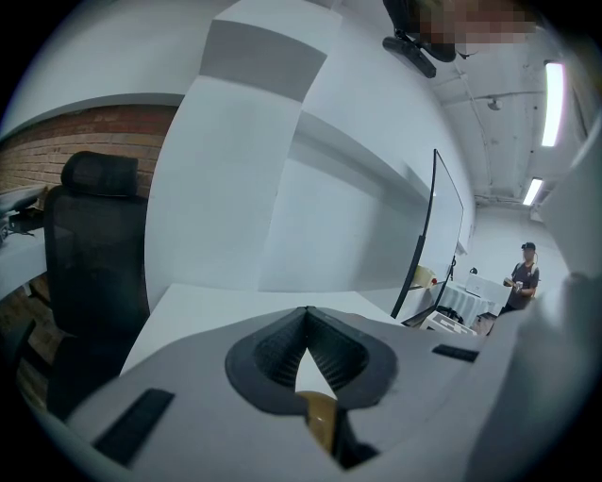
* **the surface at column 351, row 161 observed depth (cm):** 71.9
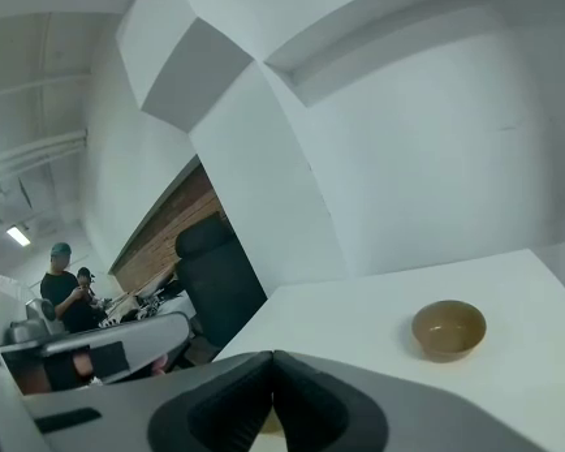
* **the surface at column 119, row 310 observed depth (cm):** 113.7
